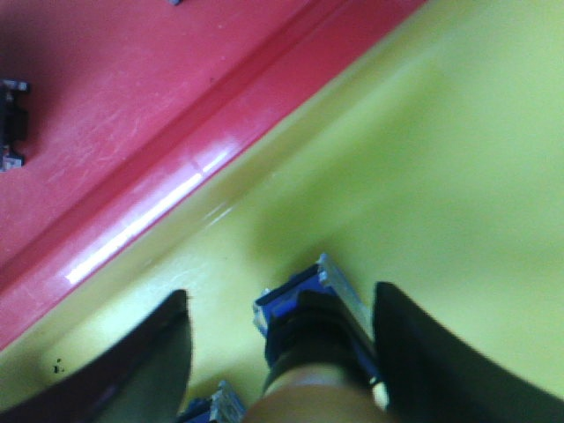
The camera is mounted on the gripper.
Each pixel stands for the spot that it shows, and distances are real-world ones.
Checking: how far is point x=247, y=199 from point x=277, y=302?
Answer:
About 4.0 centimeters
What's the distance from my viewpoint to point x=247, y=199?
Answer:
About 15.9 centimeters
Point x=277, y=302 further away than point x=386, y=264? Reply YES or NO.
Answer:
NO
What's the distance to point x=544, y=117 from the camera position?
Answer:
About 15.3 centimeters
